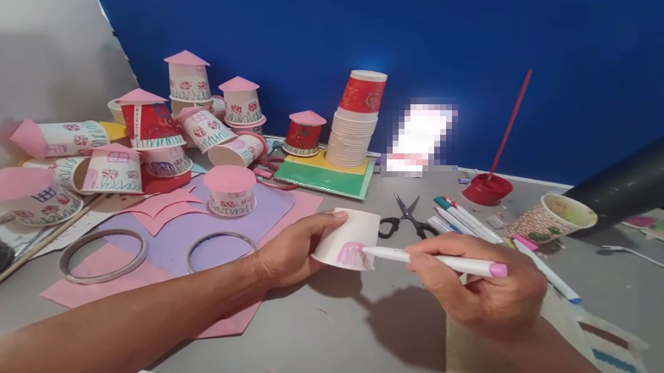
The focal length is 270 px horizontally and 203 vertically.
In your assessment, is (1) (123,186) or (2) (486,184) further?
(2) (486,184)

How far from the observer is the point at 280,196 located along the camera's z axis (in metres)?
0.410

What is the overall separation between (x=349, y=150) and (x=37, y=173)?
0.411 meters

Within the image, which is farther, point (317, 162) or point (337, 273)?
point (317, 162)

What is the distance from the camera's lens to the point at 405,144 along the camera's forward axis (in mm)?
498

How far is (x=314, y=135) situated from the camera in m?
0.483

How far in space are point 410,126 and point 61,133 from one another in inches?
20.39

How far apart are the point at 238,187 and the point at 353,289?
0.719 ft

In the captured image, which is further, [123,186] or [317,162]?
[317,162]

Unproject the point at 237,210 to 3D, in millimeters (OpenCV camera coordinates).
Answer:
(-133, 44, 366)

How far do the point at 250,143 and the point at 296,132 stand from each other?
0.300 feet

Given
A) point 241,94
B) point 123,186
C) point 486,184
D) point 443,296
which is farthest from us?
point 486,184

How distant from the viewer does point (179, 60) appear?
387 mm

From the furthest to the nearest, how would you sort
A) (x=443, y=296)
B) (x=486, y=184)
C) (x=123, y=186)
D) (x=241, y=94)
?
(x=486, y=184)
(x=241, y=94)
(x=123, y=186)
(x=443, y=296)

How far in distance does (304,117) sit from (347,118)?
0.079 m

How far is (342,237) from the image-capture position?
275mm

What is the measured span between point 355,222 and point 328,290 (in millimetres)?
122

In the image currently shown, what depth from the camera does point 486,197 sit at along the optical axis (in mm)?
489

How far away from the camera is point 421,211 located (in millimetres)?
448

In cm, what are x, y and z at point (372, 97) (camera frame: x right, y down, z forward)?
(5.8, -17.6, 41.5)

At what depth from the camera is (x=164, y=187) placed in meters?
0.388

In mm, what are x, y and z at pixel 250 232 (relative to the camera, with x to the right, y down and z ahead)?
(-109, 83, 350)

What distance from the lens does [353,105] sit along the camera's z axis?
1.377 feet
